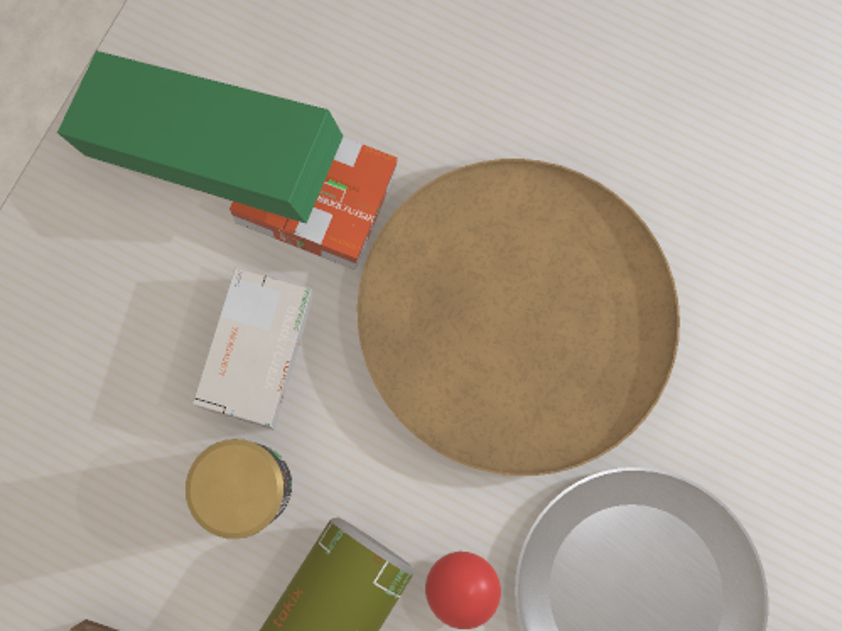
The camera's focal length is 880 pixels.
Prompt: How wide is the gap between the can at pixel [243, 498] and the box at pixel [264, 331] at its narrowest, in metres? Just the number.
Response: 0.014

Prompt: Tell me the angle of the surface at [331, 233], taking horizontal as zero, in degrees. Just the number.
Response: 0

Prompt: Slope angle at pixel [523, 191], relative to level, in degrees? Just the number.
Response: 20

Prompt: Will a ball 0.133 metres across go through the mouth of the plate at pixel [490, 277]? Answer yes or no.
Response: yes

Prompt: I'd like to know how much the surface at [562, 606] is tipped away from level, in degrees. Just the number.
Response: 0

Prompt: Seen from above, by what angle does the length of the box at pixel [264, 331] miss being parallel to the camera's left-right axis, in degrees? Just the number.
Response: 75

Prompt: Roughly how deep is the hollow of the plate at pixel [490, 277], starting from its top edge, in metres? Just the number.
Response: 0.024

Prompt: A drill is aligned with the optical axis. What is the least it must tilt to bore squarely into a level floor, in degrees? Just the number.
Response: 11

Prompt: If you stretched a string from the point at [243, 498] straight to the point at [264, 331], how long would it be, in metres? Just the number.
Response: 0.146

